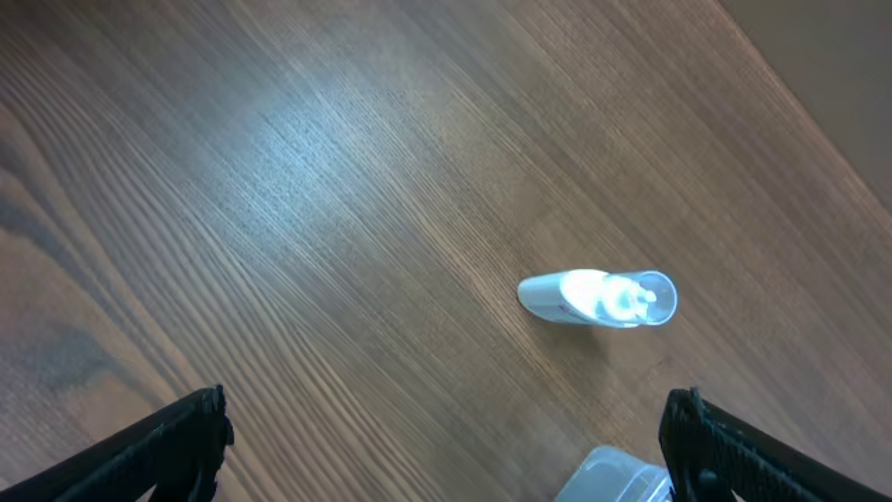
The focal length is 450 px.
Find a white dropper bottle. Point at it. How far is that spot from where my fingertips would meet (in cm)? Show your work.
Where the fingertips would meet: at (443, 411), depth ≈ 9.5 cm
White dropper bottle: at (574, 297), depth ≈ 28.4 cm
Forward = object depth − fingertip depth = 28.4 − 9.5 = 18.9 cm
Right of the fingertips ≈ 8.1 cm
Down from the fingertips ≈ -0.5 cm
Straight-line distance = √(forward² + right² + down²) = √(18.9² + 8.1² + (-0.5)²) = 20.6 cm
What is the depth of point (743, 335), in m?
0.410
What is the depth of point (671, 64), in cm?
43.0
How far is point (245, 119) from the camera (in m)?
0.350
